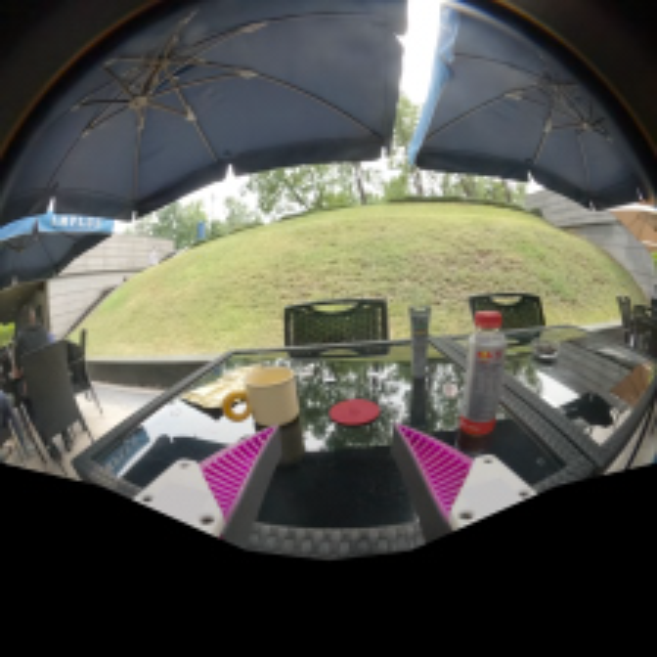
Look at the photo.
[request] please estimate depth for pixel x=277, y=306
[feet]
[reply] 11.5
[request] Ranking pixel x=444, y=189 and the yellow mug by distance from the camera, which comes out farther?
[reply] pixel x=444, y=189
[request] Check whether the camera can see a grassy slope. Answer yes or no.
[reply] Yes
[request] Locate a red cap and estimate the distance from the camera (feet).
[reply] x=488, y=321, 1.0 ft
